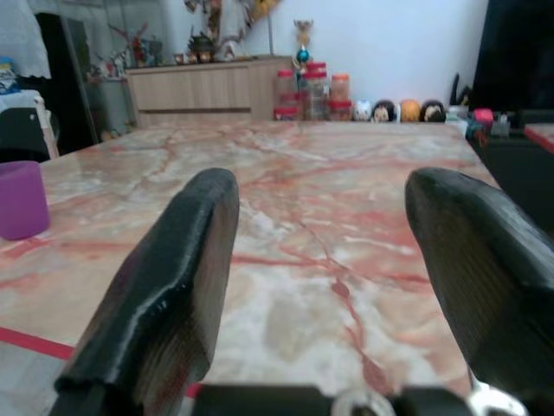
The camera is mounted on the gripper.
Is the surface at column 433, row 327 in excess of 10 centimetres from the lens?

Yes.

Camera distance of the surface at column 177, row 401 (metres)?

0.064 metres.

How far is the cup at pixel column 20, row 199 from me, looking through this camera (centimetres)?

41.2 centimetres.

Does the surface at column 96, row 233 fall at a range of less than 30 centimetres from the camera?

No.

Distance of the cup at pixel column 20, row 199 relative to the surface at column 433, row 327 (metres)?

0.458 metres.

